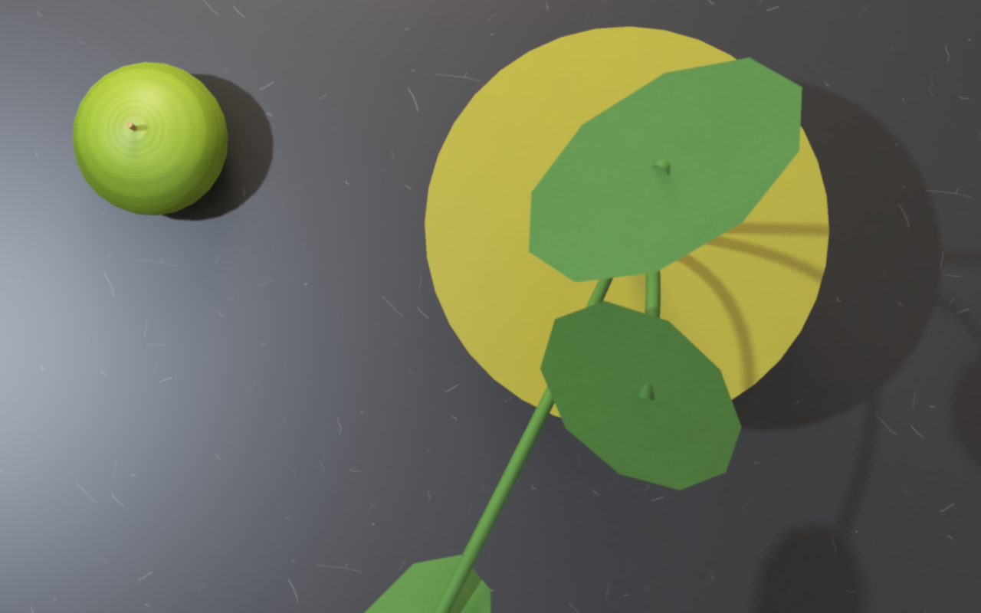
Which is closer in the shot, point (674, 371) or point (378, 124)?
point (674, 371)

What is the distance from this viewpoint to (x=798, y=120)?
0.34 m

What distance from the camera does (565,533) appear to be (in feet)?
2.39

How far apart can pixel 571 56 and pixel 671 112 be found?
0.26 m

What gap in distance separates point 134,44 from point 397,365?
7.43 inches

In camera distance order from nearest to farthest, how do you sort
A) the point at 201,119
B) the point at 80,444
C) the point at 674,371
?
the point at 674,371 → the point at 201,119 → the point at 80,444

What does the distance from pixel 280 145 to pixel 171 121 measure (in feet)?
0.23

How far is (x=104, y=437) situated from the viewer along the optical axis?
733 mm

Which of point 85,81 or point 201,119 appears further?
point 85,81

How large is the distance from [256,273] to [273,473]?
0.298 feet

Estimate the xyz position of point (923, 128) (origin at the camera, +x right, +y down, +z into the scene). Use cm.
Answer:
(19.5, -8.0, 73.5)

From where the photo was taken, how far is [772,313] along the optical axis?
598mm

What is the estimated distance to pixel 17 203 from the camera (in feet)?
2.42

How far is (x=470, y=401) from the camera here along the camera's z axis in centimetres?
73.2

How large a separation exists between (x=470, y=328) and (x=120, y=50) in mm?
248

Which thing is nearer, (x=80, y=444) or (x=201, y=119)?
(x=201, y=119)

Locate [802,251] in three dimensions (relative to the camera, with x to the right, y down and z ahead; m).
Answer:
(0.115, -0.020, 0.599)

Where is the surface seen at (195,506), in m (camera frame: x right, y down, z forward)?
(-0.133, 0.090, 0.731)

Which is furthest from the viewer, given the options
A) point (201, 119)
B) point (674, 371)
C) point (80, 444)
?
point (80, 444)

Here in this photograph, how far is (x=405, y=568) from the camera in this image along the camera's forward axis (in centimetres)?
72.9

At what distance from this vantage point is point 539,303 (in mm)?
599

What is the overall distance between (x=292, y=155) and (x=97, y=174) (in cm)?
9.2

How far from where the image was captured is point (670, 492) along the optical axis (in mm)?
729
